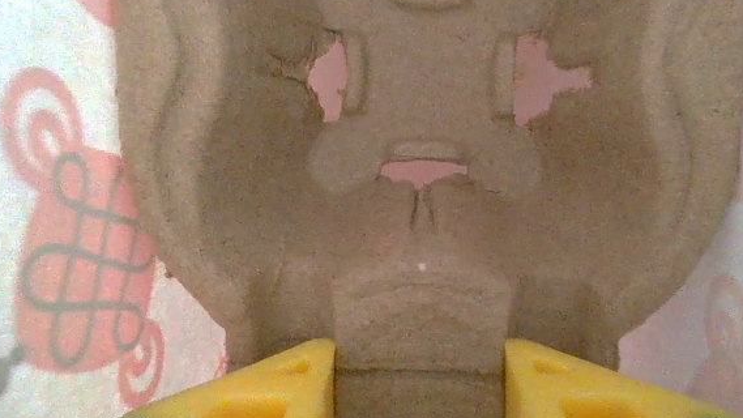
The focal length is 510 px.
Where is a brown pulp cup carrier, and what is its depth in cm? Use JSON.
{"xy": [425, 106], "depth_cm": 12.2}
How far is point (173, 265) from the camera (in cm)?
8.7
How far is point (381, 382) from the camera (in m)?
0.089
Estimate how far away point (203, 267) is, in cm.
8.8
